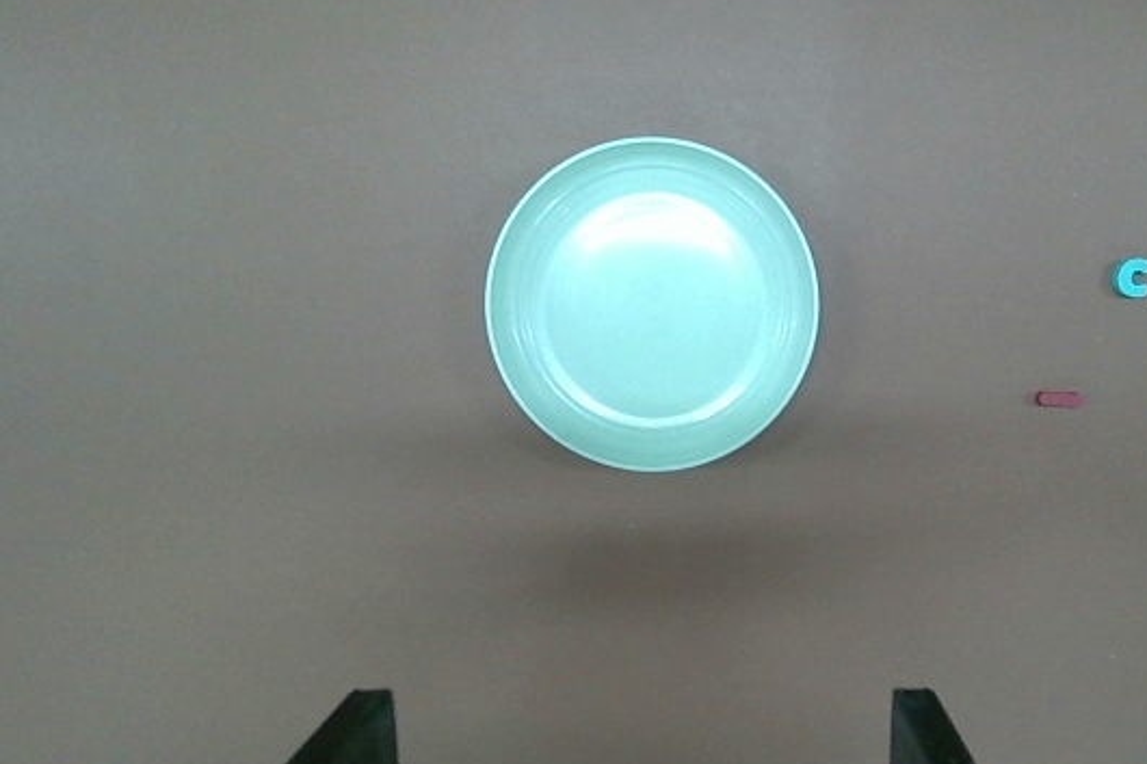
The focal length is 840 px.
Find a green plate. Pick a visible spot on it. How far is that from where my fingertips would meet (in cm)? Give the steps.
Where the fingertips would meet: at (646, 707), depth ~ 16.4 cm
Green plate: at (652, 284), depth ~ 51.5 cm
Forward = object depth - fingertip depth = 51.5 - 16.4 = 35.1 cm
Right of the fingertips ~ -1.8 cm
Down from the fingertips ~ -12.7 cm
Straight-line distance = sqrt(forward**2 + right**2 + down**2) = sqrt(35.1**2 + (-1.8)**2 + (-12.7)**2) = 37.4 cm
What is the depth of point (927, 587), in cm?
55.4
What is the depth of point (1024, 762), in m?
0.58
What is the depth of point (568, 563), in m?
0.55
